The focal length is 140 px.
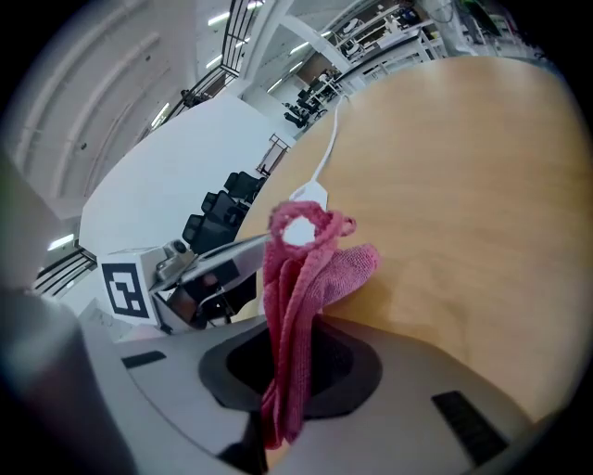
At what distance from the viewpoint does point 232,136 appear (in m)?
1.949

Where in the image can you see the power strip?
[311,194]

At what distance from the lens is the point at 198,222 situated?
1.371 meters

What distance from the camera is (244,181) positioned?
2.148m

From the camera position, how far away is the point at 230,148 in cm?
198.9

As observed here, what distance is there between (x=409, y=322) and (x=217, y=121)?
3026 mm

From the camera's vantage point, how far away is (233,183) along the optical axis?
211.3 cm

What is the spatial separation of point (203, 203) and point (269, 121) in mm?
1932

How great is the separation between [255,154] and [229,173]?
563 millimetres

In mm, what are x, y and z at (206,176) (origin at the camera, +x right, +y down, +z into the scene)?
(-1401, -1042, 1910)

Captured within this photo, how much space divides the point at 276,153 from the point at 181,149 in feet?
5.291

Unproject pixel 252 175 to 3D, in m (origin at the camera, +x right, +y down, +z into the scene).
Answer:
(-0.721, -1.149, 2.251)

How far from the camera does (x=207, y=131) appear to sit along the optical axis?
173.9 centimetres

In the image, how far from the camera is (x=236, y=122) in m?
1.921

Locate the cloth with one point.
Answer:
(302, 269)

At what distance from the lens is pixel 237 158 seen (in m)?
2.080
